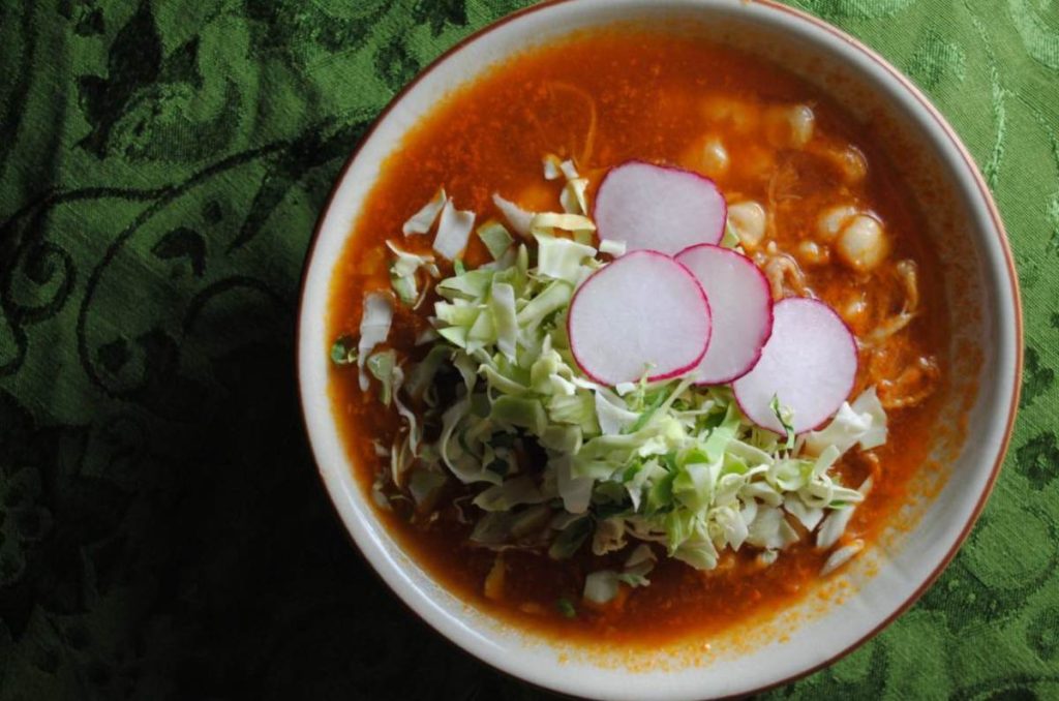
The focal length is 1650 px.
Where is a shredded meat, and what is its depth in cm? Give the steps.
Position in the image: (907, 307)
Endpoints: (877, 344), (915, 264)
Size in pixels = √((915 - 877)² + (344 - 264)²) = 89 px
Actual size ≈ 2.1 cm
Distance from the camera = focal length · actual size / size in pixels = 1650 · 2.1 / 89 = 38.9 cm
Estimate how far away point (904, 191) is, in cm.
38.9
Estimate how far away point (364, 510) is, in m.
0.383
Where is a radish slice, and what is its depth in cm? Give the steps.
Position in the image: (731, 310)
Endpoints: (722, 248), (739, 376)
Size in pixels = √((739 - 722)² + (376 - 248)²) = 129 px
Actual size ≈ 2.9 cm
Distance from the camera = focal length · actual size / size in pixels = 1650 · 2.9 / 129 = 37.1 cm
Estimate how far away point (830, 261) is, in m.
0.387
